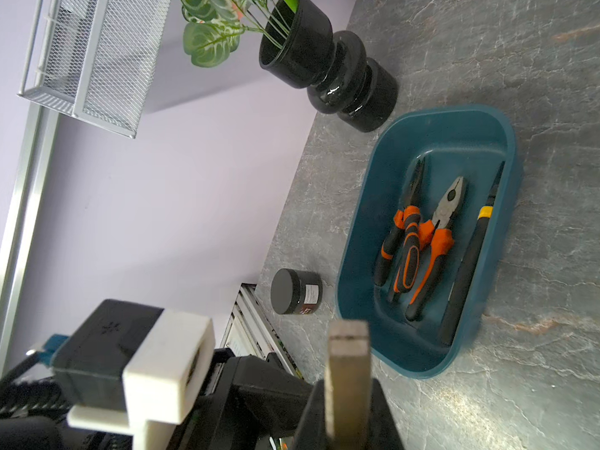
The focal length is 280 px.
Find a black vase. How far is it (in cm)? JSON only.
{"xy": [322, 60], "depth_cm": 34.7}
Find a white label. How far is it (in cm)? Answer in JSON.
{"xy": [311, 298], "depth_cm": 45.5}
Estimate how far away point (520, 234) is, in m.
0.271
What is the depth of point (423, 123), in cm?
31.4
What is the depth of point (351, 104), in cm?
40.2
